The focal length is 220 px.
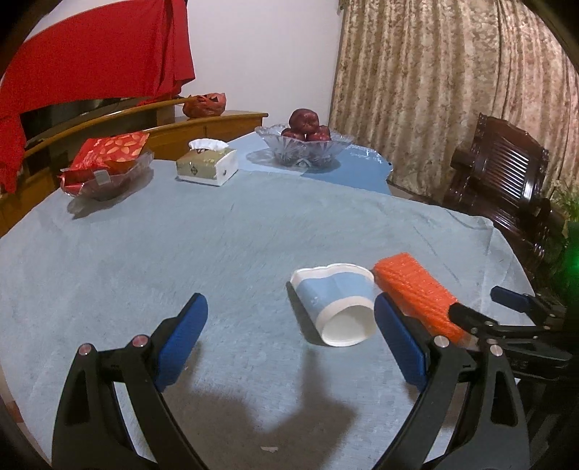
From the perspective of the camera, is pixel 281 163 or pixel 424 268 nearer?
pixel 424 268

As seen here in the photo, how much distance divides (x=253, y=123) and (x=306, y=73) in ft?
3.621

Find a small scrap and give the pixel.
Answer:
[270,449]

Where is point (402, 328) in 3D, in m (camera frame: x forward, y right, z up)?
(0.080, 0.047, -0.038)

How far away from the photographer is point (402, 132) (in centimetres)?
177.8

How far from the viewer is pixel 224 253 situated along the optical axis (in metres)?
0.266

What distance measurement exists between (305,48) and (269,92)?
660mm

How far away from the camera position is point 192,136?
1.008m

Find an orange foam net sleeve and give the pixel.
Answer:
(416, 289)

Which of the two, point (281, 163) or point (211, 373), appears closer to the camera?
point (211, 373)

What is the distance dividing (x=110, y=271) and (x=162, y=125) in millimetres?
968

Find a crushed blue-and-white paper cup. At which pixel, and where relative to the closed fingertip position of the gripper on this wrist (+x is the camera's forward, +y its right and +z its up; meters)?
(335, 302), offset (0.034, 0.034, -0.015)

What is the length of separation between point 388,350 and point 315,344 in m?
0.069

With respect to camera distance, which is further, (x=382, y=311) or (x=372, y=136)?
(x=372, y=136)

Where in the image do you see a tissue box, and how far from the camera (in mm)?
(207, 163), 405 mm

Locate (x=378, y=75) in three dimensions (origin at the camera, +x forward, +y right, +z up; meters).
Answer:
(1.654, 0.872, 1.616)

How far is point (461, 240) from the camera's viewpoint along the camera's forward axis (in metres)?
0.315

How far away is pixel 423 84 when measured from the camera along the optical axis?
141.1cm

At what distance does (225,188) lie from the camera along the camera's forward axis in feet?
1.375

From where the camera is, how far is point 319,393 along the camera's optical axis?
14.0 cm

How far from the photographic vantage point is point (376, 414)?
0.122 m
